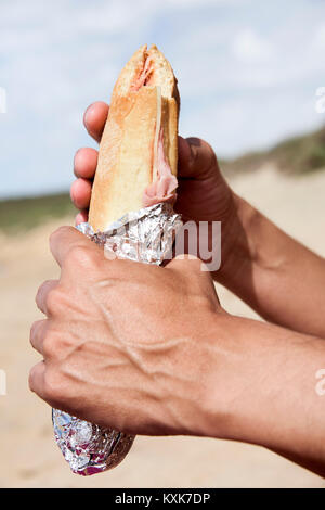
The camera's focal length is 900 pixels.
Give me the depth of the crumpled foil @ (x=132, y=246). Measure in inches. approximately 18.6 inches
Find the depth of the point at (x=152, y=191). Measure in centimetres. approximately 47.3 centimetres
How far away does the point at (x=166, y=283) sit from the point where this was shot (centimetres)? approximately 43.0 centimetres
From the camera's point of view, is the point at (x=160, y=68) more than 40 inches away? no
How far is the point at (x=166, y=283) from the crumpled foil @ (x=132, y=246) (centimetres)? approximately 4.9 centimetres
